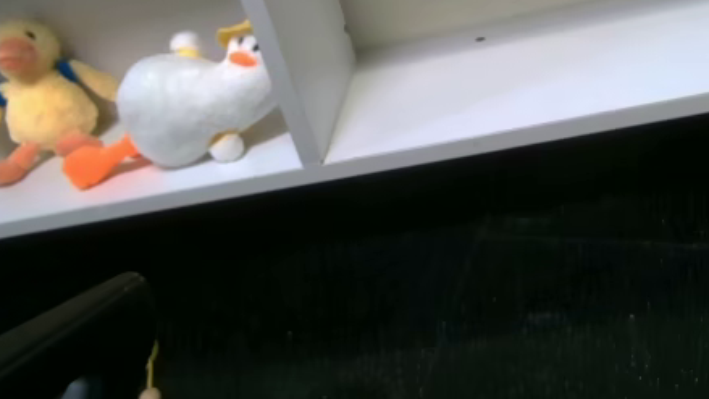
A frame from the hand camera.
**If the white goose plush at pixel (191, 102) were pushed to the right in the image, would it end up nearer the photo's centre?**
yes

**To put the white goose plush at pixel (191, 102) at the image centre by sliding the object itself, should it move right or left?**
right

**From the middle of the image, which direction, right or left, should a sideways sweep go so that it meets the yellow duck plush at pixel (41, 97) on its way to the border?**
left

